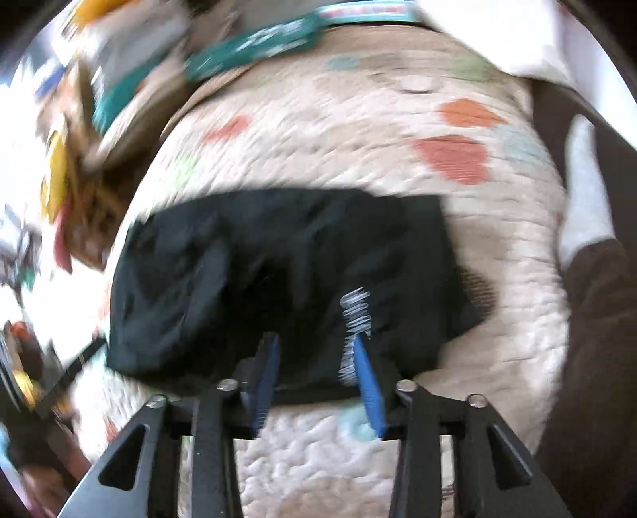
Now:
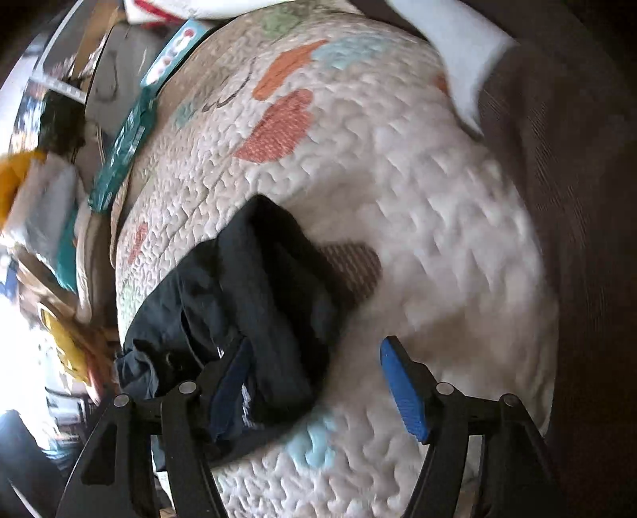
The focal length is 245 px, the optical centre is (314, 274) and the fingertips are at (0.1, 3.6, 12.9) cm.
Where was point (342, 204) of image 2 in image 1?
[487, 249]
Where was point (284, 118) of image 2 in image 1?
[463, 154]
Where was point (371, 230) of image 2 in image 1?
[499, 279]
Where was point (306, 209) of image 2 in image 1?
[461, 233]
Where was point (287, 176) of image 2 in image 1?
[453, 198]
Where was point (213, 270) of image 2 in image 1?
[397, 226]
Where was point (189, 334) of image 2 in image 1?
[314, 256]
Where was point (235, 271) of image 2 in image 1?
[420, 241]
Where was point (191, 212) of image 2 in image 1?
[331, 147]
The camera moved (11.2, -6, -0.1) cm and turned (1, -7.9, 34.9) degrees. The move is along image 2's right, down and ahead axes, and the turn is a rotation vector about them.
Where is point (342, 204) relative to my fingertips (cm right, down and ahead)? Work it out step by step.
Match in image 1: (487, 249)
Lens distortion: too large to triangulate
Estimated depth ≈ 15.0 cm
Right of the camera = (x - centre x) * depth / focal length = (342 - 314) * 15.0 / 245 = 1.7 cm
Down from the camera = (y - centre y) * depth / focal length = (204 - 274) * 15.0 / 245 = -4.3 cm
From the fingertips = (right, down, depth) - fingertips = (1.7, -4.3, 15.0) - (0.1, 3.6, 12.9) = (1.6, -7.9, 2.1) cm
Would the fingertips close on that exact spot? no
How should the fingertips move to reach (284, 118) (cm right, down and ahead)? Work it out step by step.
Match in image 1: (463, 154)
Lens distortion: too large to triangulate
Estimated depth ≈ 19.0 cm
Right of the camera ≈ -2.7 cm
Down from the camera ≈ -14.3 cm
From the fingertips = (right, down, depth) - fingertips = (-2.7, -14.3, 19.0) - (0.1, 3.6, 12.9) = (-2.8, -17.9, 6.1) cm
Would the fingertips close on that exact spot? no
